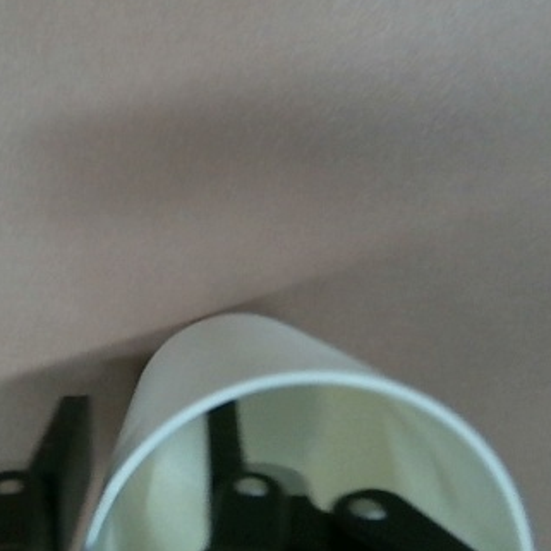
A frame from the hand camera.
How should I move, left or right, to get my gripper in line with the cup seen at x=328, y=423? right
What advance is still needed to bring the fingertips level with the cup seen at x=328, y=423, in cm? 2.4
